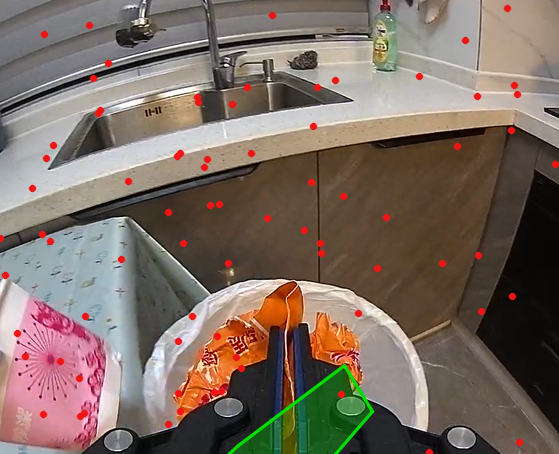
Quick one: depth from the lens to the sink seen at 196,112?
approx. 926 millimeters
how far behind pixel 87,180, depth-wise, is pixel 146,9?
approx. 152 millimeters
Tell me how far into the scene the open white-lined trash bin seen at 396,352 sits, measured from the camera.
approx. 297 millimeters
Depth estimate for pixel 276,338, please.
approx. 112 millimeters
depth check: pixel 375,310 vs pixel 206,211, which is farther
pixel 206,211
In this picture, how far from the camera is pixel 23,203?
approx. 422 millimeters
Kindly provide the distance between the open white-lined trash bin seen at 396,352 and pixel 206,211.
approx. 371 millimeters
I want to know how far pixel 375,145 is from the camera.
approx. 602 millimeters
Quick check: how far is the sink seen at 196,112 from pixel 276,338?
approx. 916 millimeters
